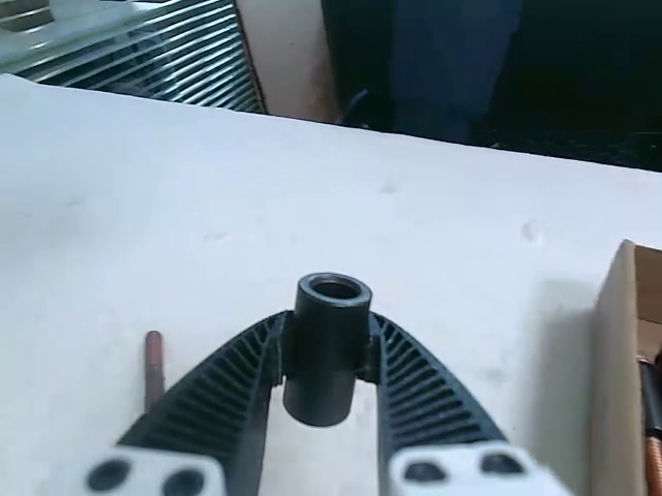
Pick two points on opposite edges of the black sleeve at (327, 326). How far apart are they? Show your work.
Actual span ≈ 4.4 cm
Opposite edges: (319, 426), (332, 273)
Span in the image = √((332 − 319)² + (426 − 273)²) = 154 px
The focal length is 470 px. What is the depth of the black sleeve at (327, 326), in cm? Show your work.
Depth = focal length × actual span ÷ span in the image = 470 × 4.4 ÷ 154 = 13.4 cm
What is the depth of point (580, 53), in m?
0.58
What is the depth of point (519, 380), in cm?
25.0
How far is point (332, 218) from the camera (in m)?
0.38
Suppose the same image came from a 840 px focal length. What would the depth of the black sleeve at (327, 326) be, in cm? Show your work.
Depth = focal length × actual span ÷ span in the image = 840 × 4.4 ÷ 154 = 24.0 cm
